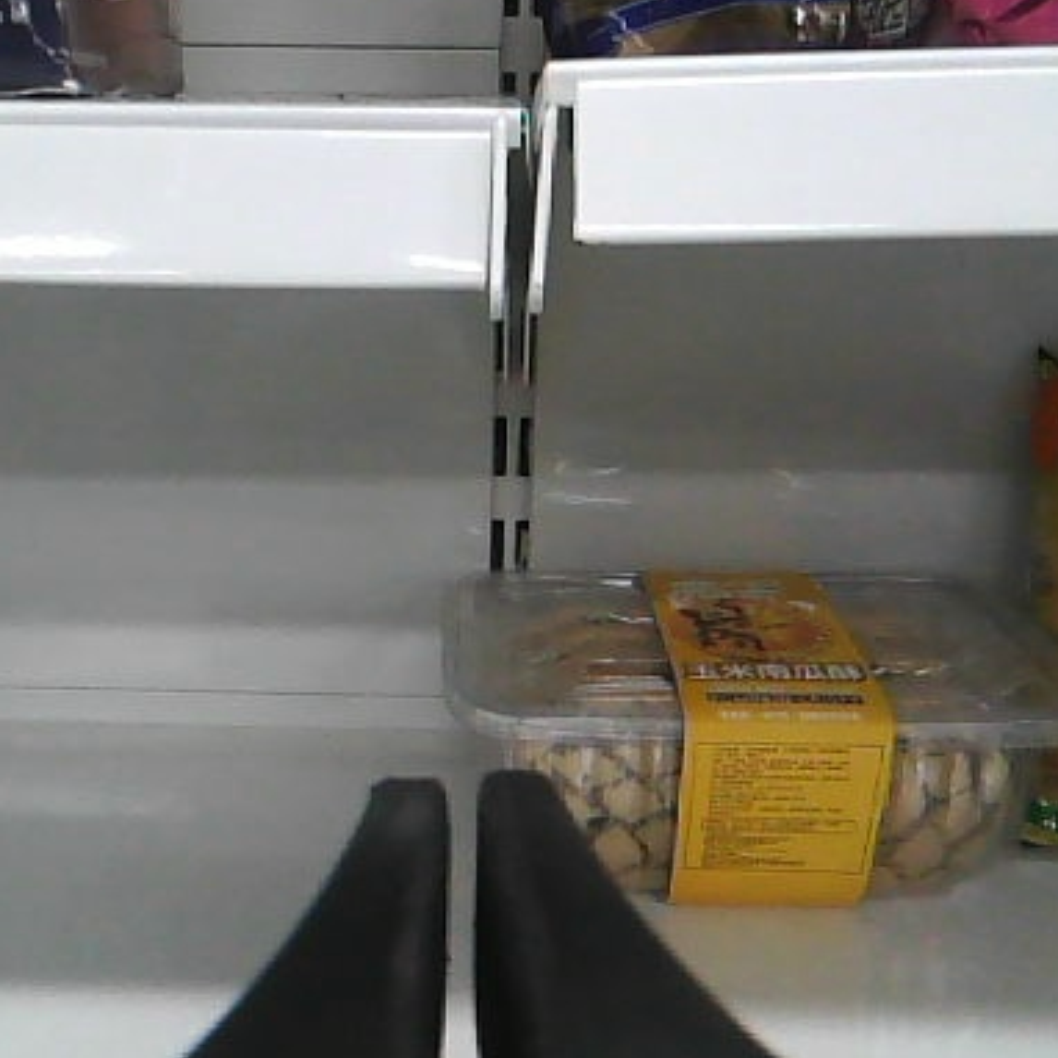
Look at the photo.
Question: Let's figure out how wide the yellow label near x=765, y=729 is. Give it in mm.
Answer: 75 millimetres

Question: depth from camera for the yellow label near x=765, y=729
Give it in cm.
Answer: Estimated at 48.6 centimetres.

